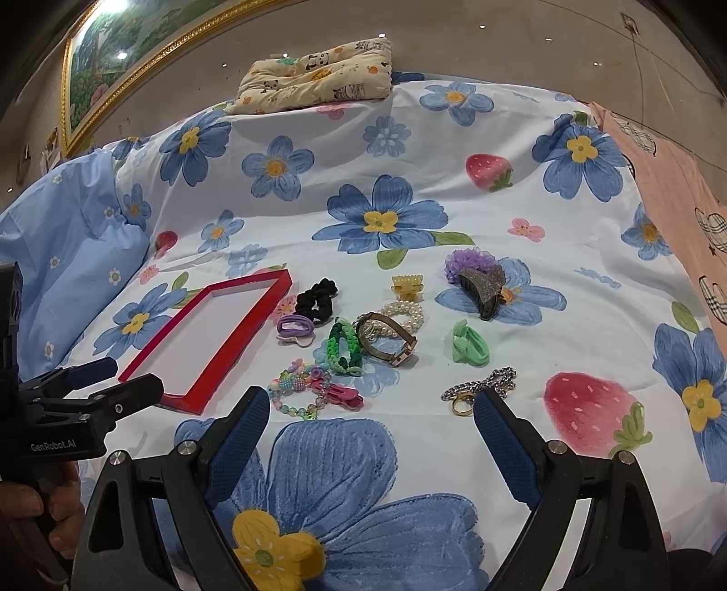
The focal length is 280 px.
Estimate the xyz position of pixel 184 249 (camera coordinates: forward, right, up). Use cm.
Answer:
(65.2, -52.1, 17.5)

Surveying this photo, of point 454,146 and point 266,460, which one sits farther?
point 454,146

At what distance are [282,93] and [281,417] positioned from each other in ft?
2.403

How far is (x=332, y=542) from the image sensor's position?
0.449ft

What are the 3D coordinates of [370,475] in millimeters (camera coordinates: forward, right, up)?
(174, 1, -116)

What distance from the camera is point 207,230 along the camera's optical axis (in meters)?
0.656

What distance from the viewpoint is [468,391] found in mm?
237

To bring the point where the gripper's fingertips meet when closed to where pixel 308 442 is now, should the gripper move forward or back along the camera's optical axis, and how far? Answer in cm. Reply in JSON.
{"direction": "forward", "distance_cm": 6.4}

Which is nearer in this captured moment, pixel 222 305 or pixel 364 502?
pixel 364 502

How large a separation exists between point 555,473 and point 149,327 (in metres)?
0.634

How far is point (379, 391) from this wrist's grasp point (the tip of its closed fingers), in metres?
0.134

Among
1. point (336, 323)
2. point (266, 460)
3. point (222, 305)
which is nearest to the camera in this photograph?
point (266, 460)

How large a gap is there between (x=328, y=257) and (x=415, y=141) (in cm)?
35.3

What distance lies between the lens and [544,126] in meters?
0.463

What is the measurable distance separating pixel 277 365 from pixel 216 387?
0.262 feet

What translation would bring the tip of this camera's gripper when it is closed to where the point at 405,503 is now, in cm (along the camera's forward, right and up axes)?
(2.6, 2.3, -9.2)

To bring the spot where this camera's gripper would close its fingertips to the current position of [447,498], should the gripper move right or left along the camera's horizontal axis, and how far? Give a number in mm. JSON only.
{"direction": "right", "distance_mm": 51}

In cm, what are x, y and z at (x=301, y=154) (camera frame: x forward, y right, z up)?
(58.2, -16.3, 37.8)

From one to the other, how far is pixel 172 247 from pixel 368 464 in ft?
2.717

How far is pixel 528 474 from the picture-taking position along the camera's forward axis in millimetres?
62

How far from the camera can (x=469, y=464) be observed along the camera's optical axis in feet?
0.562

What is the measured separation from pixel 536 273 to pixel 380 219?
0.348 meters

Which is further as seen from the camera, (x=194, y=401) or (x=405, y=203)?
(x=405, y=203)

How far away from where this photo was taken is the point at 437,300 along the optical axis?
1.168 ft

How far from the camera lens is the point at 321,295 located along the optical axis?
1.254 feet

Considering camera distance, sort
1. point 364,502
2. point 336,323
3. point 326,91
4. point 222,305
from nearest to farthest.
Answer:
point 364,502 < point 336,323 < point 222,305 < point 326,91

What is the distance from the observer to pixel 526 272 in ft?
1.245
